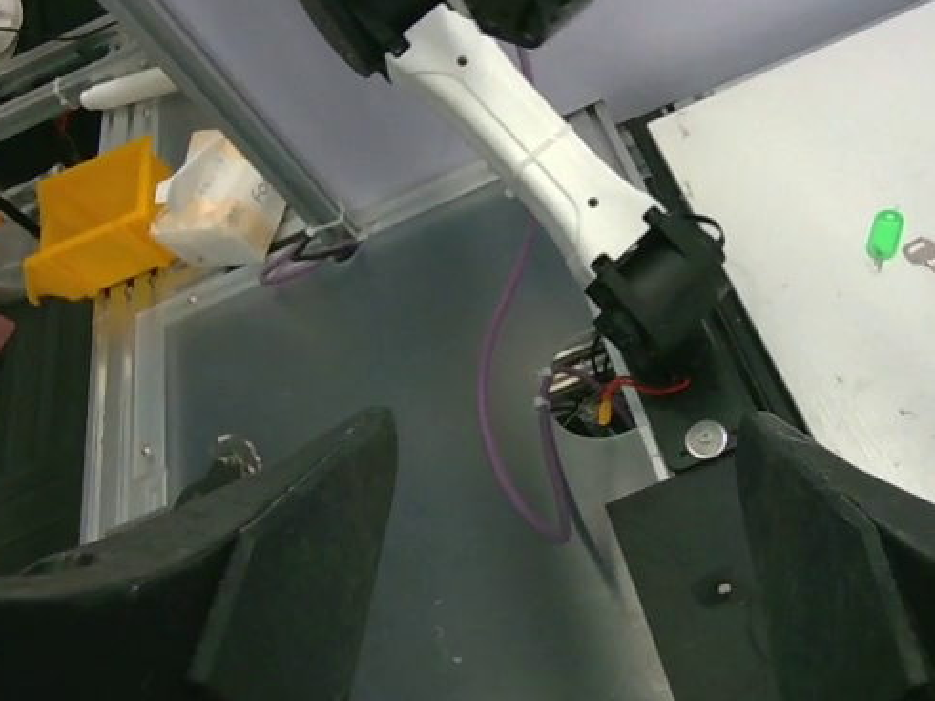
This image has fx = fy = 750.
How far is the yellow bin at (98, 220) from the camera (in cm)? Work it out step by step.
Actual span ≈ 13.8 cm
Opposite edges: (72, 169), (118, 282)
Apparent span = sqrt((118 - 72)^2 + (282 - 169)^2) = 122 px
Depth = focal length * actual span / apparent span = 750 * 13.8 / 122 = 84.8 cm
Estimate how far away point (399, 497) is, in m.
0.605
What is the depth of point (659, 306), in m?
0.475
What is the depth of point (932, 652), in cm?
7.1
